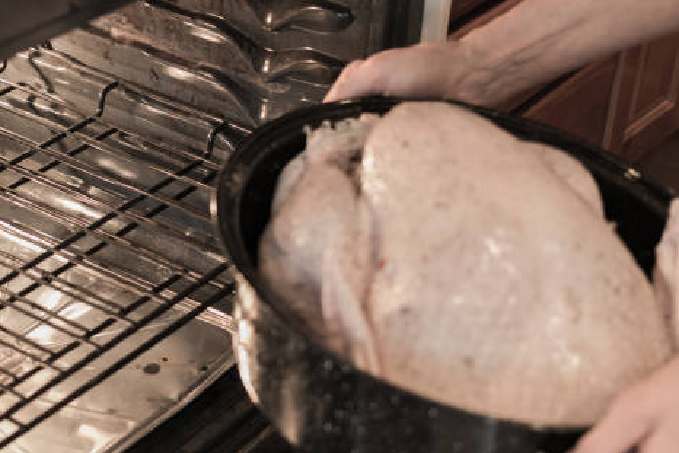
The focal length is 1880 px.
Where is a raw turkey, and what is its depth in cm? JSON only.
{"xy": [464, 265], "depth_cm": 142.8}
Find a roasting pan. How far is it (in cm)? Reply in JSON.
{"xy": [388, 417], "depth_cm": 135.3}
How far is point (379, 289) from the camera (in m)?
1.442
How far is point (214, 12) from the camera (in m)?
2.004
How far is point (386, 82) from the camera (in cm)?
169.0
